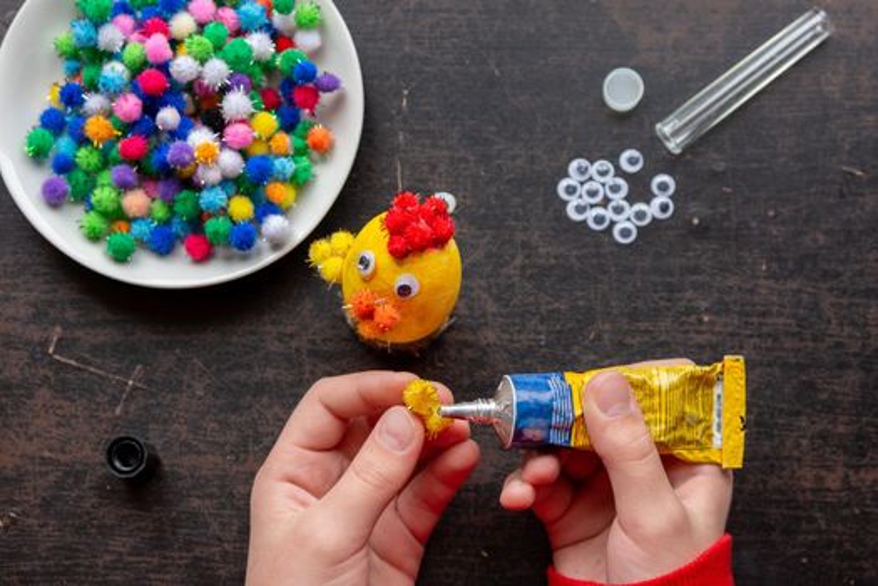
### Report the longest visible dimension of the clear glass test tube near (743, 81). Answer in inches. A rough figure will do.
4

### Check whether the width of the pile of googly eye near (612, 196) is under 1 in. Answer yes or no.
no

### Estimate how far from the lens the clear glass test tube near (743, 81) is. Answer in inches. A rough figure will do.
23

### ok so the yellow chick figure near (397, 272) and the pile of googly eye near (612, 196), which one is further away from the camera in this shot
pile of googly eye

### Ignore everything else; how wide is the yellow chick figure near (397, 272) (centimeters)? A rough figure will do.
6

